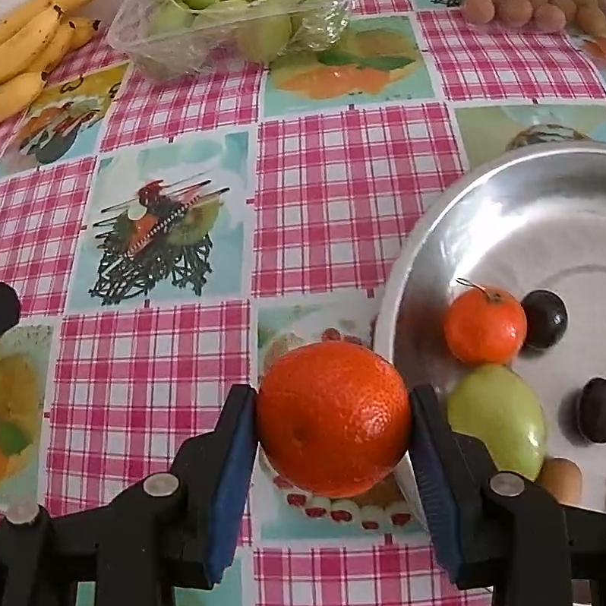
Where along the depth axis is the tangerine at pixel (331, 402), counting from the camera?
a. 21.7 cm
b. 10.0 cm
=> b
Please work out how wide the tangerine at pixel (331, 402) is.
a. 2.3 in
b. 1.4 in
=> b
